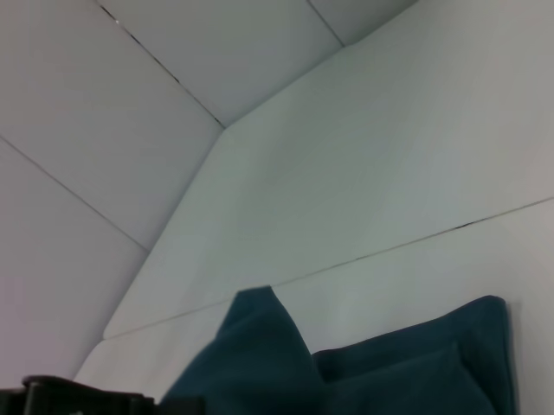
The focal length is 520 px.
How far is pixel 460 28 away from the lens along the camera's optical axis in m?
0.711

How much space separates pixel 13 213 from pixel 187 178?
371 mm

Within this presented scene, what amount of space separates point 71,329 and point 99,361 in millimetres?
94

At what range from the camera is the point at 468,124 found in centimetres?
54.1

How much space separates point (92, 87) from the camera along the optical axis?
1.022 meters

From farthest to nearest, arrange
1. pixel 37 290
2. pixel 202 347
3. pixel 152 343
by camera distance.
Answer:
1. pixel 37 290
2. pixel 152 343
3. pixel 202 347

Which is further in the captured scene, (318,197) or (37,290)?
(37,290)

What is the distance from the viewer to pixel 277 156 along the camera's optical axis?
0.882 m

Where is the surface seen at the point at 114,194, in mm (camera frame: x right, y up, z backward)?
(-318, 29, -1004)

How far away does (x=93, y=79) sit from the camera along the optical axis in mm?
1029

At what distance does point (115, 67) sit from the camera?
1.074 metres

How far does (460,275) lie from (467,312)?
4.5 centimetres

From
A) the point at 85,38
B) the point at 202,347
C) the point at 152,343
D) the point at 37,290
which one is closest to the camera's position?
the point at 202,347

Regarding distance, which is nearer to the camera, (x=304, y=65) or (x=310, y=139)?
(x=310, y=139)

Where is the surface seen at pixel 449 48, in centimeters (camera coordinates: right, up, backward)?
(22.0, 21.2, -69.3)

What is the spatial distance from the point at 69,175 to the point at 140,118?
0.684 feet

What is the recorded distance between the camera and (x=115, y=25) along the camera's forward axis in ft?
3.596

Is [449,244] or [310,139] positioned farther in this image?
[310,139]

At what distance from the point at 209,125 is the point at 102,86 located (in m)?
0.265

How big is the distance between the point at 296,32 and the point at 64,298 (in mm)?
651

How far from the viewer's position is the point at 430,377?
344 mm

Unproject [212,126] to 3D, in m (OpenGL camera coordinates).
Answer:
(-0.162, 0.196, -1.228)

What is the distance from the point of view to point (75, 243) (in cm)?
92.6
